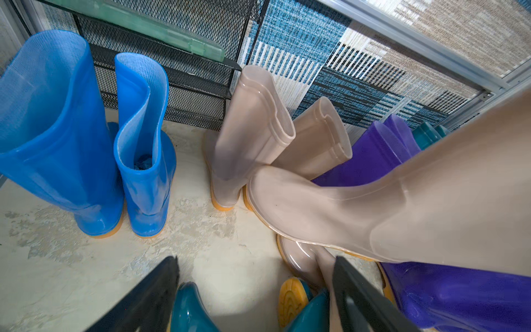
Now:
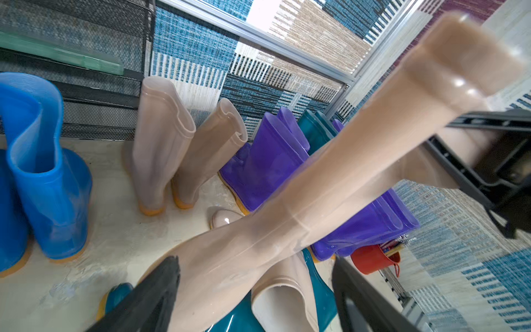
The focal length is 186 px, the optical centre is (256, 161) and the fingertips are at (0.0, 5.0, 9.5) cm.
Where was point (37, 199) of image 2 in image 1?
[133, 191]
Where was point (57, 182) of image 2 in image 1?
[154, 180]
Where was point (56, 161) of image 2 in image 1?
[155, 158]
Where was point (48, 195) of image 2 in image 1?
[143, 189]
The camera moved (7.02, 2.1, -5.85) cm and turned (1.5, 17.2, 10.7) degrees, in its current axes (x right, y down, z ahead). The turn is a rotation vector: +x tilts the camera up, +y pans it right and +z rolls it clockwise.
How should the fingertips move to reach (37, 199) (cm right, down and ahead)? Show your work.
Match in image 1: (133, 191)
Lens distortion: small
With the camera's turn undone = (133, 191) rotated by (-1.5, -17.2, -10.7) degrees = (40, 242)
Shift in y = 242 - 199 = 43 px
Pixels from centre = 242 - 161 = 81 px
Depth = (focal length · move down - pixels from centre · move ahead) / shift = (186 · 2.1 - 81 · (-5.85)) / 43 = (390.6 - (-473.85)) / 43 = 864.45 / 43 = 20.1 cm
Right of the camera ≈ -23.8 cm
Down from the camera ≈ 4.0 cm
From the fingertips = (right, down, depth) - fingertips = (-23.8, 4.0, 20.1) - (0.0, 5.0, 9.5) = (-23.8, -1.0, 10.6) cm
Between the fingers? no
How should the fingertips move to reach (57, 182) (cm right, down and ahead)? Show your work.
Match in image 1: (154, 180)
Lens distortion: small
With the camera's turn undone = (154, 180) rotated by (-1.5, -17.2, -10.7) degrees = (71, 220)
Shift in y = 220 - 182 = 38 px
Pixels from centre = 220 - 161 = 59 px
Depth = (focal length · move down - pixels from centre · move ahead) / shift = (186 · 2.1 - 59 · (-5.85)) / 38 = (390.6 - (-345.15)) / 38 = 735.75 / 38 = 19.4 cm
Right of the camera ≈ -20.9 cm
Down from the camera ≈ 2.1 cm
From the fingertips = (right, down, depth) - fingertips = (-20.9, 2.1, 19.4) - (0.0, 5.0, 9.5) = (-20.9, -2.9, 9.9) cm
Between the fingers? no
